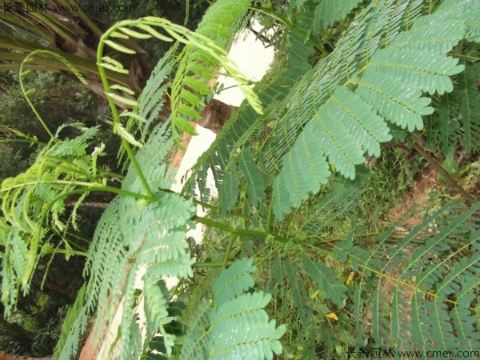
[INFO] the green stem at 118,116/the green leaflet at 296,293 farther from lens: The green leaflet.
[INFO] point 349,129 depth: 0.450 metres.
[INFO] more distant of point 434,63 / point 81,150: Point 81,150.
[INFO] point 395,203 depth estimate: 0.779 metres.
